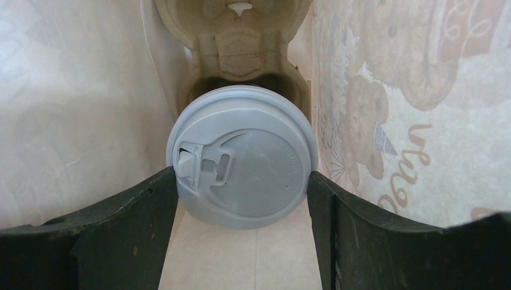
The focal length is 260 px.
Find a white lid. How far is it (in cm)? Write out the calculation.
Position in the image: (241, 150)
Edges: (217, 89), (269, 224)
Size in the image = √((269 − 217)² + (224 − 89)²) = 145 px
Real size ≈ 8.1 cm
Depth = focal length × real size ÷ size in the image = 260 × 8.1 ÷ 145 = 14.5 cm
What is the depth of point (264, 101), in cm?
13.8
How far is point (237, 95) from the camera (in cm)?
13.7
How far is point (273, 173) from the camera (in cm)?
14.0
